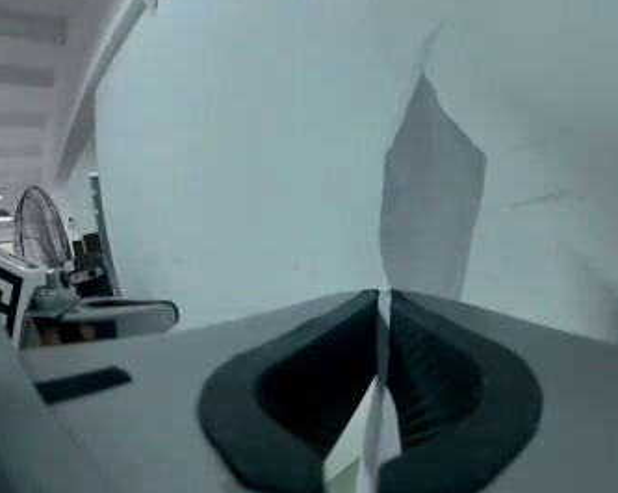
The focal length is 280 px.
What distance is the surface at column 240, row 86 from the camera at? Around 0.613 m.
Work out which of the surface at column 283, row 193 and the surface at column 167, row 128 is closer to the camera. The closer one is the surface at column 283, row 193.
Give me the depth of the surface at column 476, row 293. Approximately 0.396 m.
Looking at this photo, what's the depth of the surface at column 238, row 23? 0.577 m.
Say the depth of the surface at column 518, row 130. Approximately 0.286 m.
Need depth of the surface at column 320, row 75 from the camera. The camera is 0.464 m from the surface at column 320, row 75.
